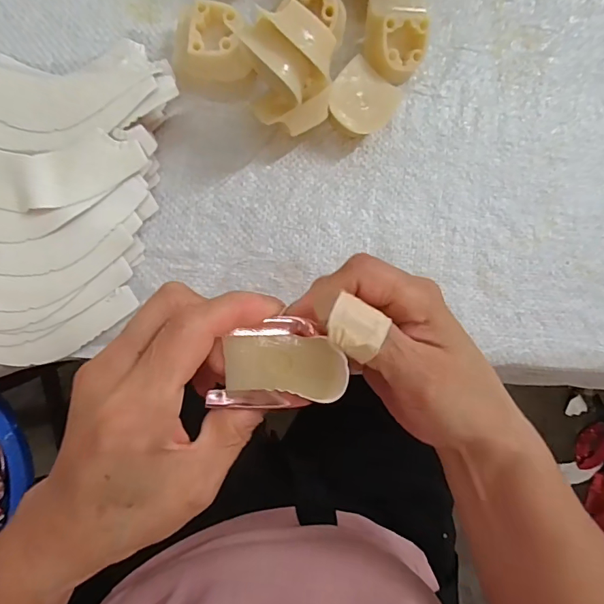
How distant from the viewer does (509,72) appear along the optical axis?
306mm

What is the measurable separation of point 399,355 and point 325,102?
0.545 ft

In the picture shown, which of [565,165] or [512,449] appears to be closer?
[512,449]

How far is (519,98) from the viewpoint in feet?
1.004

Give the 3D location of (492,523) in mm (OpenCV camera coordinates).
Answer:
(99, 115, 226)

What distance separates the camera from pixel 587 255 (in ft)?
1.006

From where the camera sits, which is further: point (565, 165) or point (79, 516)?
point (565, 165)

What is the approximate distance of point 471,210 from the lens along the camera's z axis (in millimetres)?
298

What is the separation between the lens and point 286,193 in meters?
0.281

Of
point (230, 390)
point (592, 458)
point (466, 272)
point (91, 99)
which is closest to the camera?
point (230, 390)

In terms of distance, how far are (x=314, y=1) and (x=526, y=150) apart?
17.0 centimetres

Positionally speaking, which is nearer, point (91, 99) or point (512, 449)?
point (512, 449)

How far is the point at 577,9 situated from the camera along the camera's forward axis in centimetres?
31.6

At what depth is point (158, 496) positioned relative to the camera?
0.165m

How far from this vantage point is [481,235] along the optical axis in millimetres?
297

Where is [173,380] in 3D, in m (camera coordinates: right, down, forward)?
(-0.045, 0.028, 0.156)

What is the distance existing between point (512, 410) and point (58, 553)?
0.200 m

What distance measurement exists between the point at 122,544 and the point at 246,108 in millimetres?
239

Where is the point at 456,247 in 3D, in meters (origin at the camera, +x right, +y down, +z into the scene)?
(0.102, -0.036, 0.293)

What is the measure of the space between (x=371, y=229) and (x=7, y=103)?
0.218 meters

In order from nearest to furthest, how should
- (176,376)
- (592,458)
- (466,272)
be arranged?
1. (176,376)
2. (466,272)
3. (592,458)

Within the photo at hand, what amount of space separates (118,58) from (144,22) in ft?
0.114

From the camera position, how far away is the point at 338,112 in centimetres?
26.8
